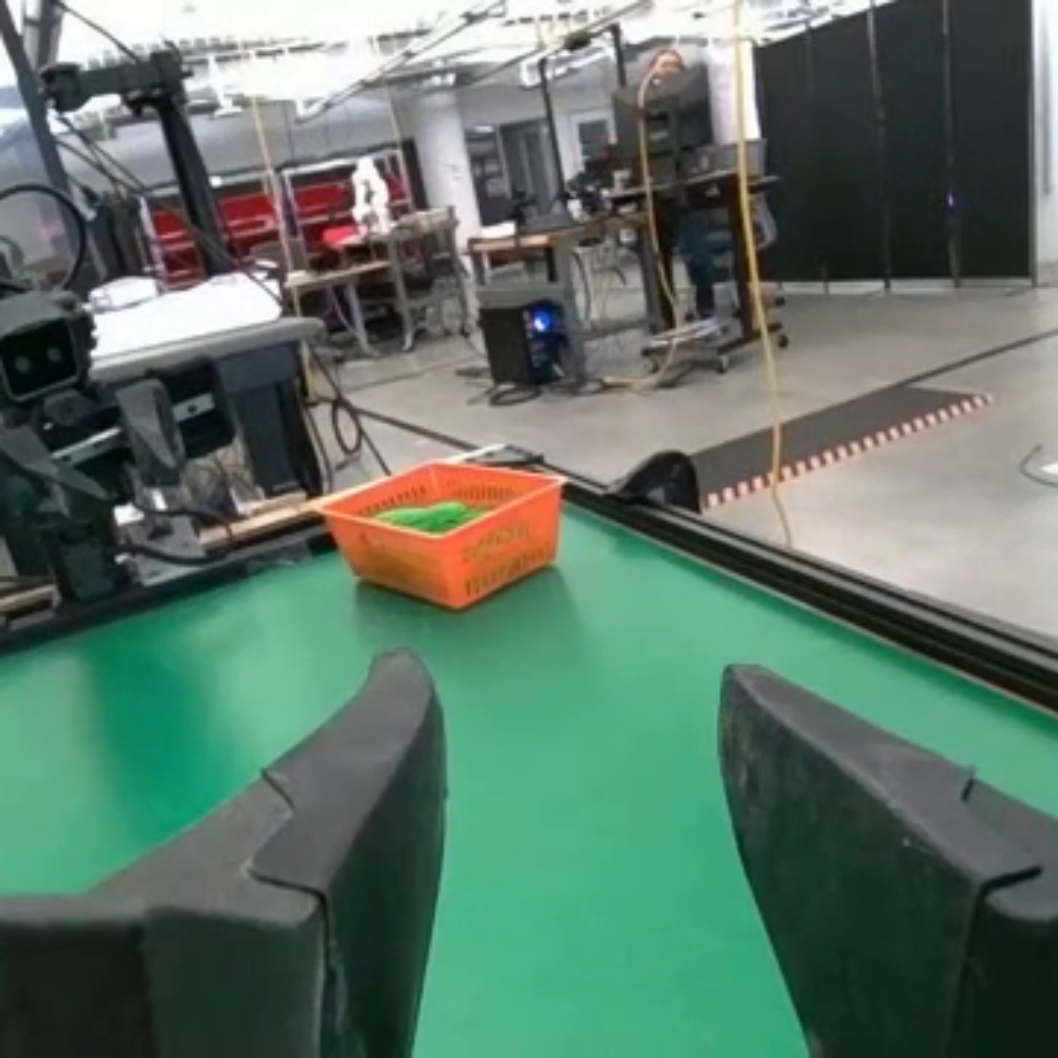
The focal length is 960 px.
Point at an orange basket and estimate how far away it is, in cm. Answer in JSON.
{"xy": [456, 568], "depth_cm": 60.0}
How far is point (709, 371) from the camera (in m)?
4.950
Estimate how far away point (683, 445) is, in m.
3.820
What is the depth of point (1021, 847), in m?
0.064
